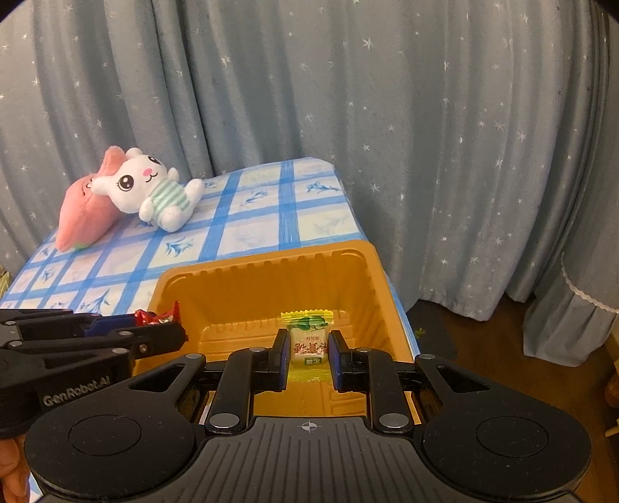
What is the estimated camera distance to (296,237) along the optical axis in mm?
395

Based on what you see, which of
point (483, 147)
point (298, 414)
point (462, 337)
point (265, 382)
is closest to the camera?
point (265, 382)

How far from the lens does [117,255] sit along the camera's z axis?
433 millimetres

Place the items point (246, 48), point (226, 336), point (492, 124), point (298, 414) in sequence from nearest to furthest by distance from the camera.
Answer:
point (298, 414), point (226, 336), point (246, 48), point (492, 124)

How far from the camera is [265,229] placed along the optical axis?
41.9cm

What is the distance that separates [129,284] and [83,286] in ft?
0.390

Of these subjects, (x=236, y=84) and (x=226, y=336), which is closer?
(x=226, y=336)

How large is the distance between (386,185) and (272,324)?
0.566 meters

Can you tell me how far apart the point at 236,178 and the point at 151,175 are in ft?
0.708

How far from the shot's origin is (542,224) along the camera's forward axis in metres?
0.819

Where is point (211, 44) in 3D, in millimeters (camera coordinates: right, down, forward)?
(-204, -468, 446)

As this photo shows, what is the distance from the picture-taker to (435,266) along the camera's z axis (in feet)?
3.392

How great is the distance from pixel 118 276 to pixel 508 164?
987mm

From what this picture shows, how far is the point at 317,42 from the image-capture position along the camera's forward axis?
0.496m

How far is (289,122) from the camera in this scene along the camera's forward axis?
24.81 inches

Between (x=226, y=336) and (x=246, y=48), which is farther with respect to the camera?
(x=246, y=48)

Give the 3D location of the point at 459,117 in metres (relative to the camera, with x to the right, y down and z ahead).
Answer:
(0.423, -0.423, 0.651)

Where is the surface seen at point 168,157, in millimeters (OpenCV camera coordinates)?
(-323, -256, 578)

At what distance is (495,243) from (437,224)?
0.727 feet

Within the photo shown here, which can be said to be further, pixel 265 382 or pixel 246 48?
pixel 246 48

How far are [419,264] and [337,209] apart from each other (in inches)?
26.83

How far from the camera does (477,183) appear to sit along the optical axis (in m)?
0.762

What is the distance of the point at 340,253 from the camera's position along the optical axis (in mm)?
268
